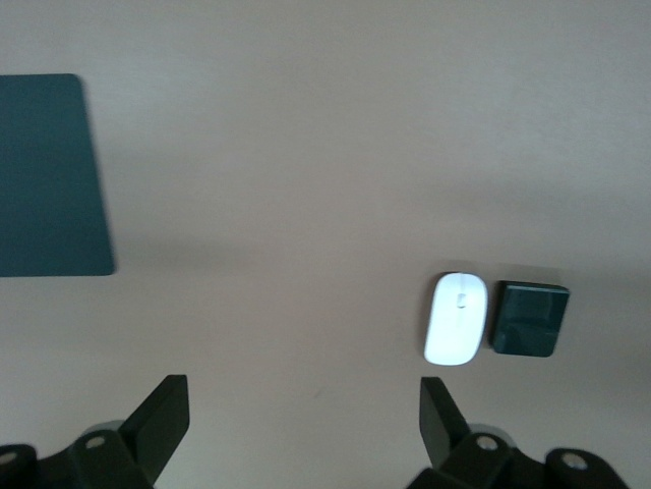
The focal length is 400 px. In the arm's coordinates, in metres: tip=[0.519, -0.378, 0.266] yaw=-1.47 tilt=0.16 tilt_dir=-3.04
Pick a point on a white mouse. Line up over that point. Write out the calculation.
White mouse: pixel (460, 303)
Spot straight below the gripper: (318, 243)
Offset right in the picture ≈ 0.151 m
Offset up in the picture ≈ -0.063 m
Picture right, in the arm's axes = (cos(yaw), sin(yaw)) = (cos(-1.47), sin(-1.47)) = (0.101, -0.995)
Picture up, in the arm's axes = (-sin(yaw), cos(yaw)) = (0.995, 0.101)
Move = offset right · picture right + offset up · picture up = 0.151 · (0.101, -0.995) + (-0.063) · (0.995, 0.101) = (-0.047, -0.157) m
New position = tip + move = (0.519, -0.378) + (-0.047, -0.157) = (0.472, -0.535) m
Length of the move = √((-0.047)² + (-0.157)²) = 0.164 m
Already lined up (within 0.02 m)? 0.164 ≥ 0.02, so no
